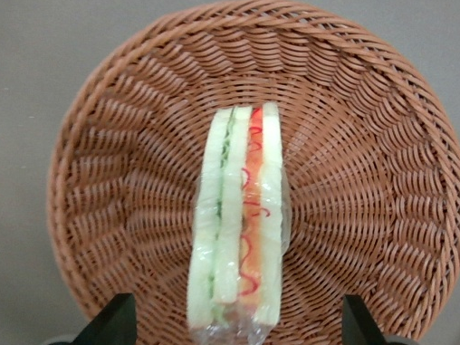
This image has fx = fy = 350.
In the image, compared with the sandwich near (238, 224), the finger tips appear lower.
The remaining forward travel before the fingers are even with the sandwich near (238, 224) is 3 cm.
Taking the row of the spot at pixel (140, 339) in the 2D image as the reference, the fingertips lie above it.
